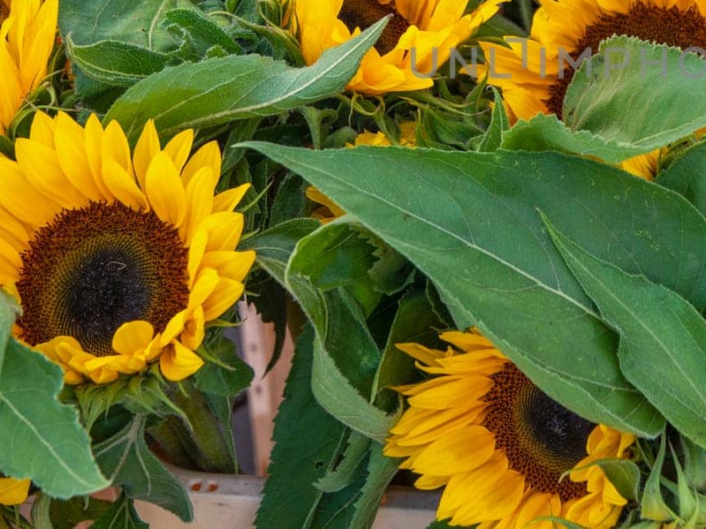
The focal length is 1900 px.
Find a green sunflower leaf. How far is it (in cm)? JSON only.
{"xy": [519, 253], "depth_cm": 69.8}
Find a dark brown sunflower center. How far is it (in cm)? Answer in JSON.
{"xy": [646, 30], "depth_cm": 80.5}
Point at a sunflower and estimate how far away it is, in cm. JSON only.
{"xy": [639, 4], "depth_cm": 80.8}
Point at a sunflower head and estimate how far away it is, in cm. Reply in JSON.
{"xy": [105, 246], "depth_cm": 75.4}
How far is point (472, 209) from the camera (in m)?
0.693
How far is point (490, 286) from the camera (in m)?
0.687
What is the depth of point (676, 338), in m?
0.685
